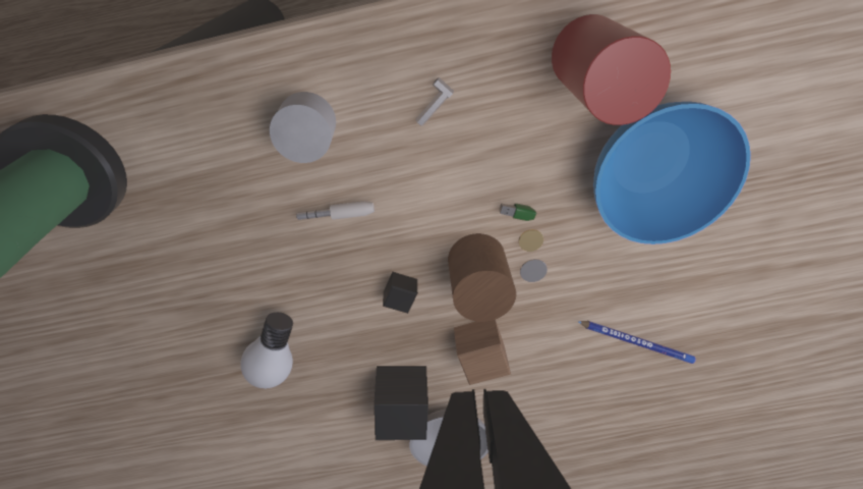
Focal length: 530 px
To be in line with the hex key located at (436, 102), the fingertips should slide 0.4 cm to the left.
The TCP must translate sideways to align with the cylinder located at (303, 127), by 10.0 cm to the left.
To bring the tool in line with the coin located at (530, 240), nudge it right.
Looking through the camera, the cylinder located at (303, 127) is about 37.9 cm away.
Of the spot at (341, 385) and the bowl located at (671, 172), the fingers are closer to the bowl located at (671, 172).
The side-to-side move that centers the gripper on the plug located at (518, 211) is 6.7 cm to the right.
